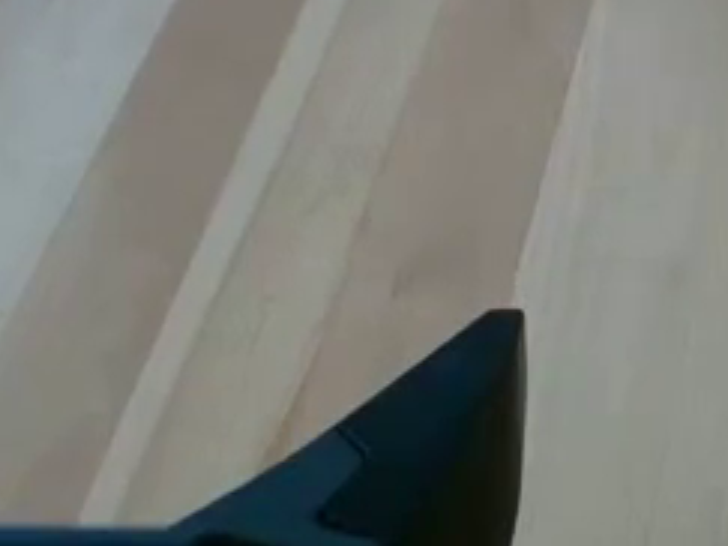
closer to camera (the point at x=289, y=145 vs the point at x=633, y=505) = the point at x=633, y=505
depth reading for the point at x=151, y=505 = 26 cm
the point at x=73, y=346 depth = 29 cm
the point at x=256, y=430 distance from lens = 26 cm
